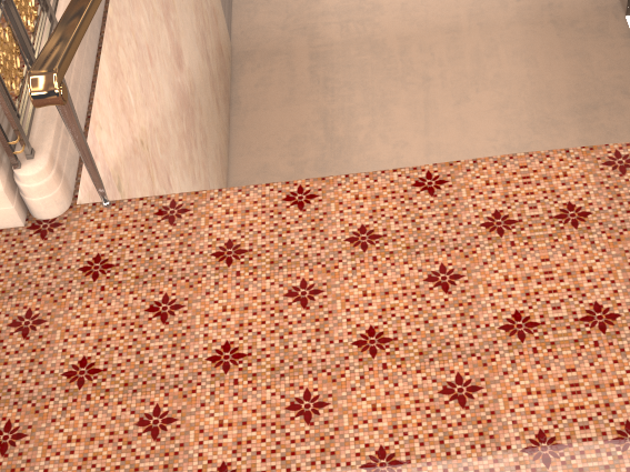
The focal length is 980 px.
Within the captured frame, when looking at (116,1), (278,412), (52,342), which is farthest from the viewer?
(116,1)

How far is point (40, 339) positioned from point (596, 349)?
2182 mm

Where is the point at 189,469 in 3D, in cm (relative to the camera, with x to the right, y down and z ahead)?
(-45, 83, 347)

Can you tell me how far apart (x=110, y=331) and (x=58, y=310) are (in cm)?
27

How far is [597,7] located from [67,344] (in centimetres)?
751

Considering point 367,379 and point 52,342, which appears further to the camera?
point 52,342

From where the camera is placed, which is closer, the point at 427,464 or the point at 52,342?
the point at 427,464

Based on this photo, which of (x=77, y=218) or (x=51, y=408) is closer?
(x=51, y=408)

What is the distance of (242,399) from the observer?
143 inches

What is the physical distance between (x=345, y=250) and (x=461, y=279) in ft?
1.67

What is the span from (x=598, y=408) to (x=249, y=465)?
1.26 meters

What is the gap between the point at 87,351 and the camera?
12.8ft

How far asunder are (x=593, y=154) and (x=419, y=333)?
1213 mm

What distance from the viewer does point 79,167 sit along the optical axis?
15.2 ft

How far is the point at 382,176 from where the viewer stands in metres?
4.34

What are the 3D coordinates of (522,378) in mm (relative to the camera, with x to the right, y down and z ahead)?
(764, 522, 3537)

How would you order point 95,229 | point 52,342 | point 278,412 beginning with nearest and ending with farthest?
point 278,412 < point 52,342 < point 95,229

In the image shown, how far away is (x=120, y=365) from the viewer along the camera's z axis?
151 inches

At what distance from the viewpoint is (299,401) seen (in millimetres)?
3602

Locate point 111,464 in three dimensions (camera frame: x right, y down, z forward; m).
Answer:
(-0.74, 0.83, 3.53)

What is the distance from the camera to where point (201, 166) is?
764 centimetres

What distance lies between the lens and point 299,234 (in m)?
4.17

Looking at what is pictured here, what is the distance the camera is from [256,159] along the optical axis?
29.4ft
